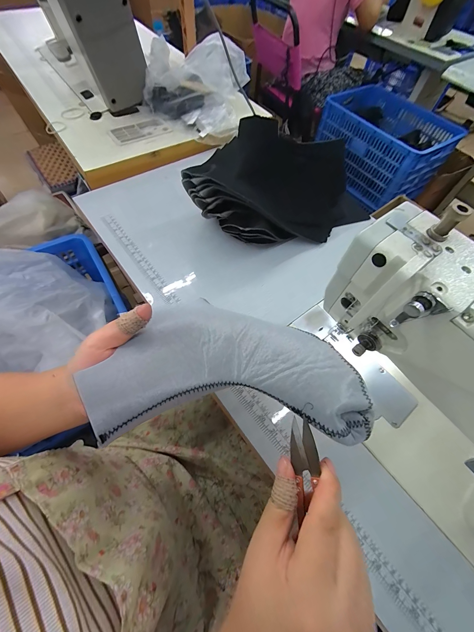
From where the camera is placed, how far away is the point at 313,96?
4.747 ft

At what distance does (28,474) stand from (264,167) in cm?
55.0

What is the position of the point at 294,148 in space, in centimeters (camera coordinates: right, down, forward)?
(10.8, -31.2, 47.1)

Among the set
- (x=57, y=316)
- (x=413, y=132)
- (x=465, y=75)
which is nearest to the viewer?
(x=57, y=316)

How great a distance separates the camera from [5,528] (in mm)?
186

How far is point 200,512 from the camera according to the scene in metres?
0.42

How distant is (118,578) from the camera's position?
0.20 metres

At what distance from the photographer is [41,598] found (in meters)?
0.17

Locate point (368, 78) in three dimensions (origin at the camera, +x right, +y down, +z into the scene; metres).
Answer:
(0.782, -1.414, 1.513)

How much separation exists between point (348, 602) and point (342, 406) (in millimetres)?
104

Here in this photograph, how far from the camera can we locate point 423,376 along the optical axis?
0.27 m

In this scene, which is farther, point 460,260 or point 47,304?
point 47,304

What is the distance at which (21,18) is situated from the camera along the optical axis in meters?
1.04

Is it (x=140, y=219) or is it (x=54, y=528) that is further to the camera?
(x=140, y=219)

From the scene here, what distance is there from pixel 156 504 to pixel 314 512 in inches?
9.72

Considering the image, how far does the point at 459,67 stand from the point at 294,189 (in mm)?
1439

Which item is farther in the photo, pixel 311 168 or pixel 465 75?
pixel 465 75

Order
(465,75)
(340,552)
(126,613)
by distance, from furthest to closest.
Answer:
(465,75) > (126,613) > (340,552)

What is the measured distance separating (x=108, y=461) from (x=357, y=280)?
0.40 metres

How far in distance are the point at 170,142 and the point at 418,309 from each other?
69.5cm

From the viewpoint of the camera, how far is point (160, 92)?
675 mm

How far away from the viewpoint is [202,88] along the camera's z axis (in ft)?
2.19

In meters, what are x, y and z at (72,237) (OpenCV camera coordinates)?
(-0.450, -0.214, 0.694)
